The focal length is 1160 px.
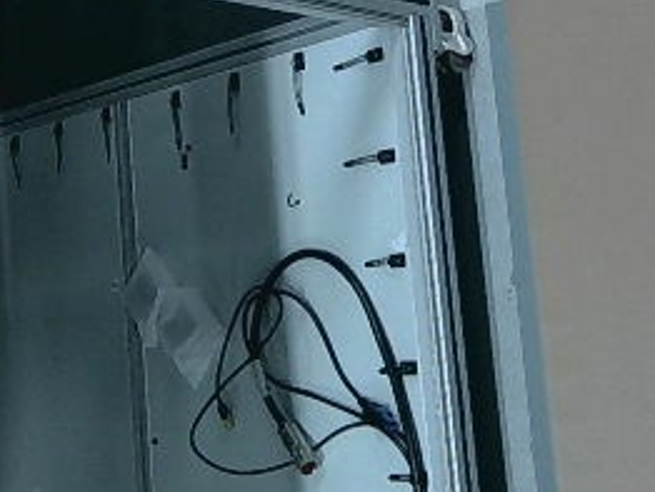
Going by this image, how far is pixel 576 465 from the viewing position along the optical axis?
0.50m

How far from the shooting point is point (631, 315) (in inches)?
18.89

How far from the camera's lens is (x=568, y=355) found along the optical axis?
50.1 centimetres

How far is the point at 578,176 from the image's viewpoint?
496mm

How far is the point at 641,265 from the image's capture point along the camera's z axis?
0.48 m

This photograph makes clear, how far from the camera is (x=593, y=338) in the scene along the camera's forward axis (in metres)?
0.49

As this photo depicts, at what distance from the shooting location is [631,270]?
479 millimetres

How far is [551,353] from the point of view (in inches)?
19.95
